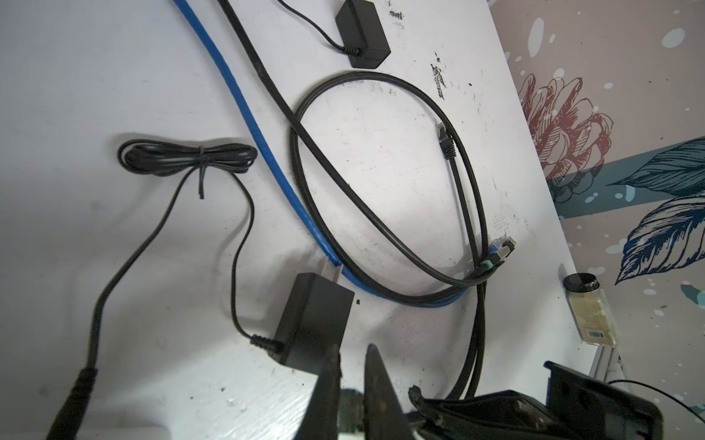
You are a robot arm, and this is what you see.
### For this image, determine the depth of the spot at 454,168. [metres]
Roughly 0.300 metres.

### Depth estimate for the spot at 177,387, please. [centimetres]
Roughly 12.4 centimetres.

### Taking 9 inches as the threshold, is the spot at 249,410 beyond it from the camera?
No.

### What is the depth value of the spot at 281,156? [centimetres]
Roughly 18.1 centimetres.

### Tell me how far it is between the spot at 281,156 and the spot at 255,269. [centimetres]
Roughly 7.7 centimetres.

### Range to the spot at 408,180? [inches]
Roughly 10.1 inches.

